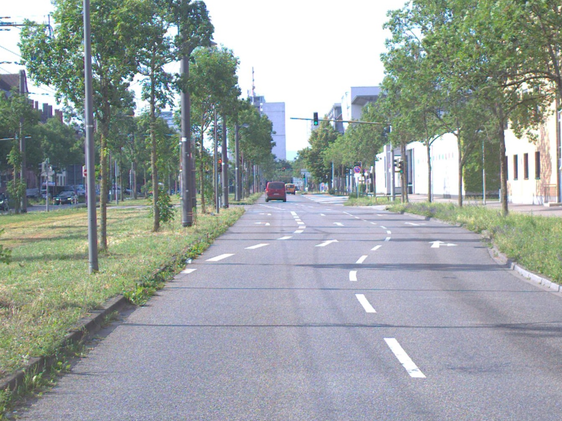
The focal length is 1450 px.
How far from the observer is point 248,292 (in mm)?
20941

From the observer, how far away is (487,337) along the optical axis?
15.2m

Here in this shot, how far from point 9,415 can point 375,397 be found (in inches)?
109

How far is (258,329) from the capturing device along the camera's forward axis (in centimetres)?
1578

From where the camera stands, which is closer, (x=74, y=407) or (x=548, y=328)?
(x=74, y=407)

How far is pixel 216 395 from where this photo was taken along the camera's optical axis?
426 inches

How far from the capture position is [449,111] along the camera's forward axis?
6847cm

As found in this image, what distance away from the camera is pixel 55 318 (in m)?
15.0

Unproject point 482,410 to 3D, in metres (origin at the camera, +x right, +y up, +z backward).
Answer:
(1.43, -1.41, -10.30)

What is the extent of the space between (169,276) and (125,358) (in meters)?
10.1

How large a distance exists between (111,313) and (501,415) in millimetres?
6720

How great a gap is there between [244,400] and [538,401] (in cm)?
216

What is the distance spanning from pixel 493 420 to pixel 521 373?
260 centimetres

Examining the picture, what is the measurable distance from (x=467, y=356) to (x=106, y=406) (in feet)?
14.2

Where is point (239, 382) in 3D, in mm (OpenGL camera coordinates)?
(-327, -1352, -11500)

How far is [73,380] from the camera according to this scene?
11.5m

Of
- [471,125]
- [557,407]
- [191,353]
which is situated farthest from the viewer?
[471,125]

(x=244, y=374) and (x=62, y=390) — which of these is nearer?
(x=62, y=390)

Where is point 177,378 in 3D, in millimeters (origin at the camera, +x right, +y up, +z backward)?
(-840, -1350, -11768)

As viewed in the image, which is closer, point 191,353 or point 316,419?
point 316,419

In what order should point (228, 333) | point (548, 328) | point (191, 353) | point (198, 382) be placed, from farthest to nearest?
point (548, 328) > point (228, 333) > point (191, 353) > point (198, 382)

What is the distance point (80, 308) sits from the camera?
15.8 meters

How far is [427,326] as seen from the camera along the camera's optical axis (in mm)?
16244
